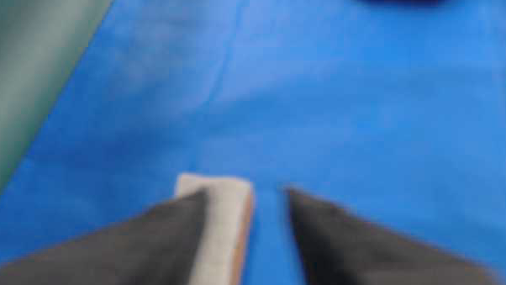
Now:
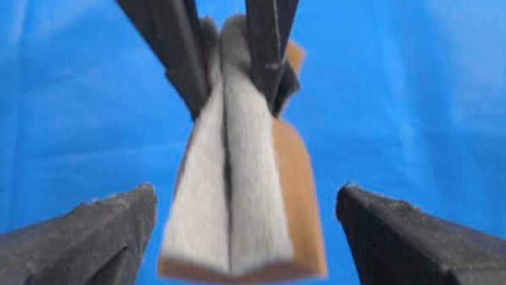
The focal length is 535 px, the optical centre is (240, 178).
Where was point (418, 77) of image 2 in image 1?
out of view
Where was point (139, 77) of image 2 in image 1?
[294, 141]
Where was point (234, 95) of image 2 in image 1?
moved
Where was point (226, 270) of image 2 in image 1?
moved
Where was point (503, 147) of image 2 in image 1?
out of view
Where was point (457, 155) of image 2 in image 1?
out of view
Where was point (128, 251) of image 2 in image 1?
on the gripper
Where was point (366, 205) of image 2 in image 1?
on the gripper
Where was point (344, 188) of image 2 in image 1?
on the gripper
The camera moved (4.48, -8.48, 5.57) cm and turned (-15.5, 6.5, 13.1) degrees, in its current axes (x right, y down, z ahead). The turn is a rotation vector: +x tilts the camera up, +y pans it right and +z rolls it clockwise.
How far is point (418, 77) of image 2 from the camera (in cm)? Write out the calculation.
In image 1: out of view, so can't triangulate
Estimated depth ≈ 34.4 cm
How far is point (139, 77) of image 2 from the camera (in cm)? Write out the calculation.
In image 1: (294, 141)
Lens distortion: small
Without the rotation = (294, 141) rotated by (15.5, -6.5, -13.1) degrees = (207, -14)
Shift in y = -14 − 77 = -91 px
Pixels from centre = -14 − 178 = -192 px
Depth = (focal length × move down − pixels from centre × move ahead) ÷ shift = (535 × (-8.48) − (-192) × 5.57) ÷ (-91) = (-4536.8 − (-1069.44)) ÷ (-91) = -3467.36 ÷ (-91) = 38.1 cm
